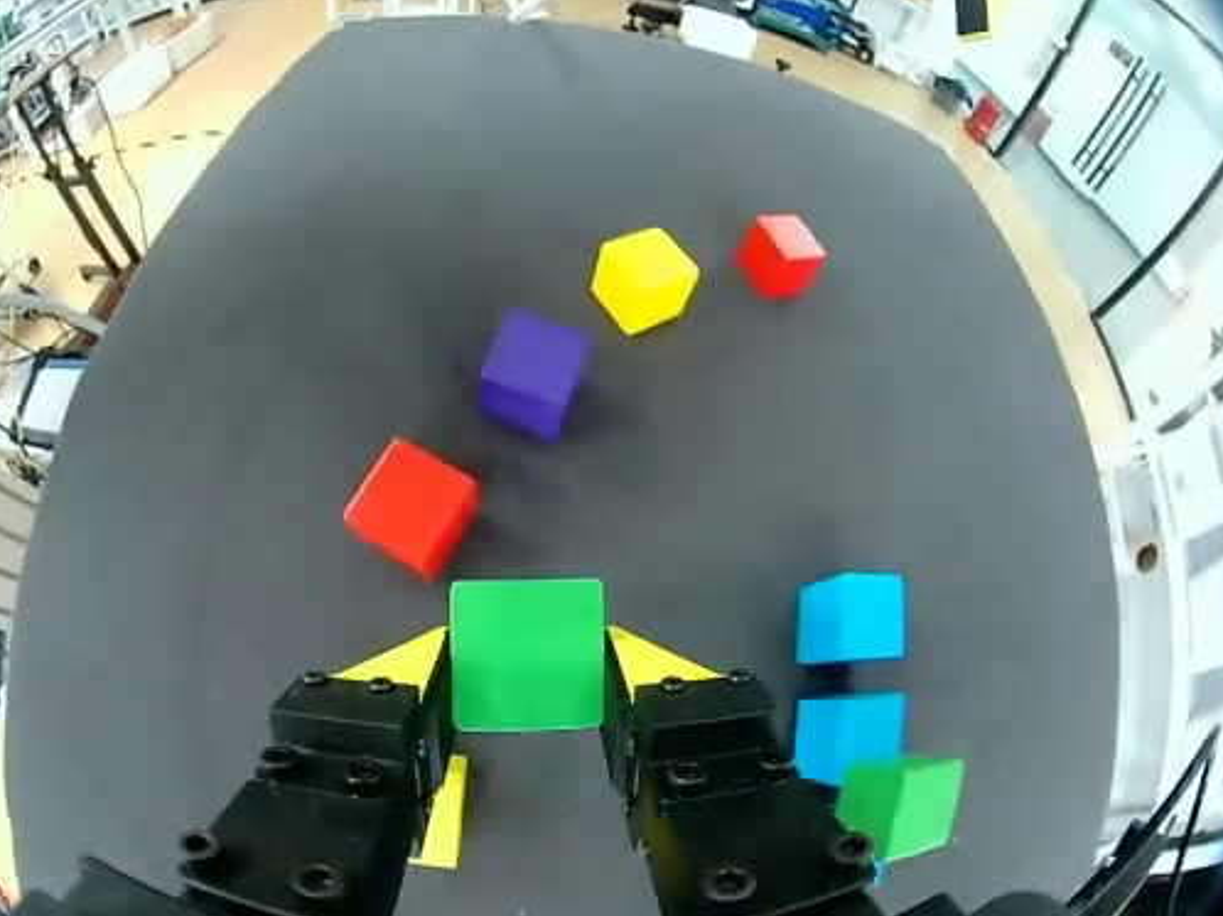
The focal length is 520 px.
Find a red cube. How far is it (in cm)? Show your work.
Pixel: (411, 504)
Opposite edges: (385, 553), (443, 459)
Apparent span = sqrt((443 - 385)**2 + (553 - 459)**2) = 110 px
Physical span ~ 3.3 cm
Depth = focal length * physical span / apparent span = 520 * 3.3 / 110 = 15.6 cm
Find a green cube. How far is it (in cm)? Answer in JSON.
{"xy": [526, 652], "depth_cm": 9.5}
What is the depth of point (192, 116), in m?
1.52
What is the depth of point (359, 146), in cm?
25.9
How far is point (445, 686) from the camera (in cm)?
9.0
